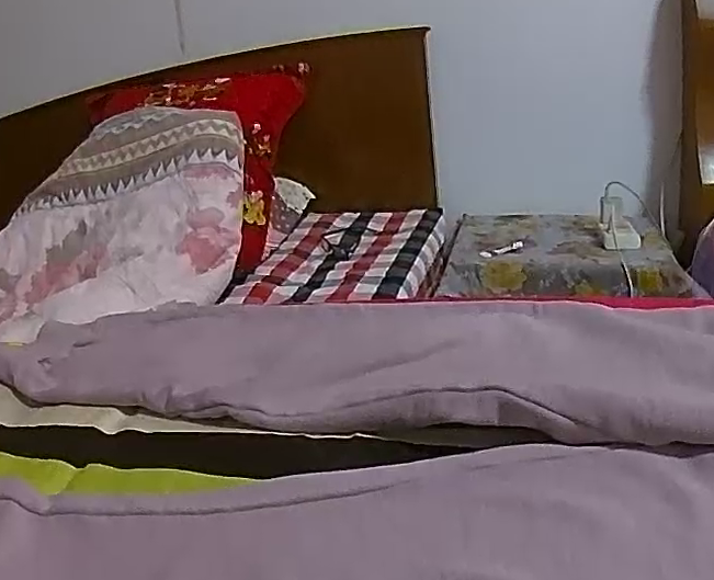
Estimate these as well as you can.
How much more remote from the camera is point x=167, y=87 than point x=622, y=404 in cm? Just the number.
131
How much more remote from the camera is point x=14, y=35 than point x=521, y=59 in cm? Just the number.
24
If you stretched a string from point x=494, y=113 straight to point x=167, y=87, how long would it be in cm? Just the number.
81
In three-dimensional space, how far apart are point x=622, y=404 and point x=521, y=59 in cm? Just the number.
143
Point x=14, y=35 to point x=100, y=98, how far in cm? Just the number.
45
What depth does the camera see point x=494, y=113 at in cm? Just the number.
163
